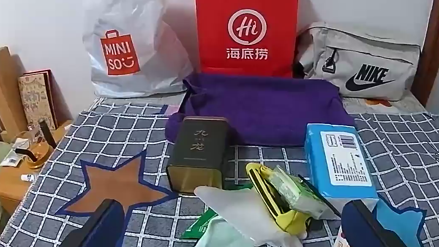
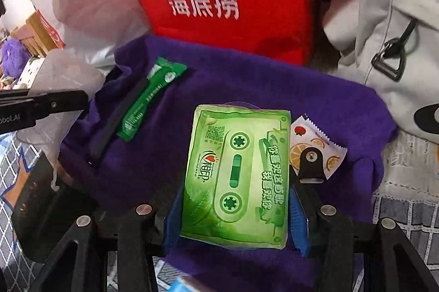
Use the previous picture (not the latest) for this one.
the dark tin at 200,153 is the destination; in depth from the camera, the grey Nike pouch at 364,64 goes closer
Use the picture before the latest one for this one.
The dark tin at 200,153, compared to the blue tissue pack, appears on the left side in the image.
